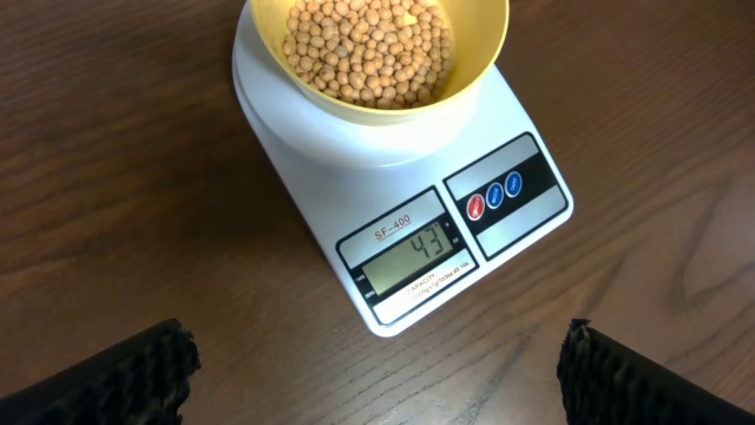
Measured along the approach axis, the fingertips are short of the white digital scale seen at (422, 213) by 12.8 cm.
For the fingers to line up with the display seen at (413, 254), the hand should shift 1.9 cm right.
The forward offset of the pale yellow bowl seen at (473, 23) from the gripper's fingertips along the approach axis is 15.4 cm.
Compared with the jaws, the white digital scale seen at (422, 213) is off to the right.
To line the gripper up with the pale yellow bowl seen at (473, 23), it needs to move 4.9 cm right.
